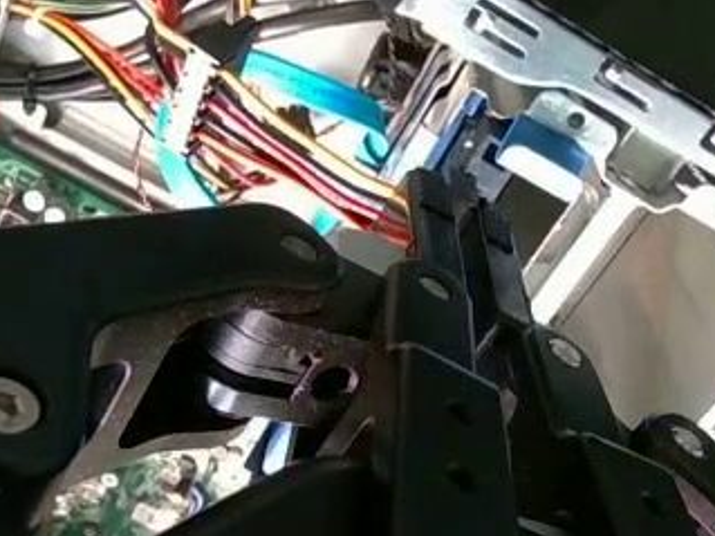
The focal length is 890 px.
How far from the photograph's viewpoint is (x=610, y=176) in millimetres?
172

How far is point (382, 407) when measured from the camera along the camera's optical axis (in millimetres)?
94

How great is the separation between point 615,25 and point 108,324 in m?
0.095

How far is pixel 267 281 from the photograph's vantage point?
106mm

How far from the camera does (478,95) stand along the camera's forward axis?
0.174 metres

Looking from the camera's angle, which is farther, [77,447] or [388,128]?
[388,128]

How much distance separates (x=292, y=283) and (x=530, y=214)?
82 millimetres

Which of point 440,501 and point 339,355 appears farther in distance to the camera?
point 339,355

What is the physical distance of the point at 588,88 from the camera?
0.151 m

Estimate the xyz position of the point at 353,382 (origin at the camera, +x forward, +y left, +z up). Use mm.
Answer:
(116, 1, -15)

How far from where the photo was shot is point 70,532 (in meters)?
0.406

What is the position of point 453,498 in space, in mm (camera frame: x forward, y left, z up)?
(81, -9, -21)

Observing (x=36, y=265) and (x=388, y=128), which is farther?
(x=388, y=128)

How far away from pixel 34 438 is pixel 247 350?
0.131 feet

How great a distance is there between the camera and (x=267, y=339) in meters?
0.109

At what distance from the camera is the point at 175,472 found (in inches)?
15.23

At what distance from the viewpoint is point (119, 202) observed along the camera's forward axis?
0.344 meters

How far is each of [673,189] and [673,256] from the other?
0.382 feet

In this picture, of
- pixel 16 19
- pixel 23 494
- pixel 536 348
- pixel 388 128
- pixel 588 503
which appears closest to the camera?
pixel 23 494

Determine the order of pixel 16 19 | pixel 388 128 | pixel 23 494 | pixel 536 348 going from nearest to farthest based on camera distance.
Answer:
pixel 23 494 < pixel 536 348 < pixel 388 128 < pixel 16 19

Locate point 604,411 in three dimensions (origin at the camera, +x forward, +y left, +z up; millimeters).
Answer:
(118, -33, -19)

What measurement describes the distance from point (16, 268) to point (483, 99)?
10.9 centimetres

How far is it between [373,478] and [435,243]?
6.1cm
